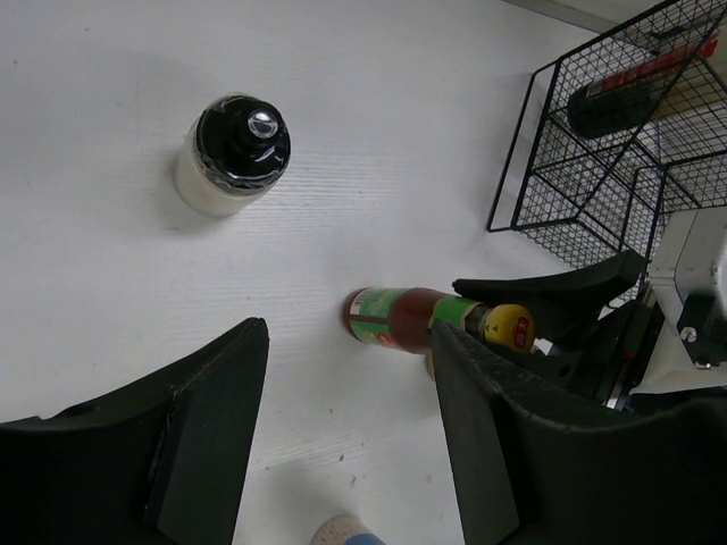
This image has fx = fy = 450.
Prompt: Farther one, the spot at pixel (281, 38) or the spot at pixel (142, 216)?
[a] the spot at pixel (142, 216)
[b] the spot at pixel (281, 38)
Response: b

Prompt: How far into the scene is the spot at pixel (299, 480), counting from the camera?
[a] 39.3 cm
[b] 58.2 cm
Response: a

Prompt: Pick the farther one: the spot at pixel (134, 513) or the spot at pixel (409, 430).
[a] the spot at pixel (134, 513)
[b] the spot at pixel (409, 430)
Response: b

Prompt: The spot at pixel (164, 161) — depth?
[a] 34.5 cm
[b] 58.8 cm
Response: a

Prompt: Work out how far the spot at pixel (635, 382) is from the camera's viewpoint.
[a] 20.8 cm
[b] 14.0 cm
Response: a

Prompt: Kindly provide the distance between the spot at pixel (142, 216) and the spot at pixel (635, 382).
[a] 296.4 cm
[b] 143.9 cm
[c] 69.8 cm
[d] 33.9 cm
Response: d

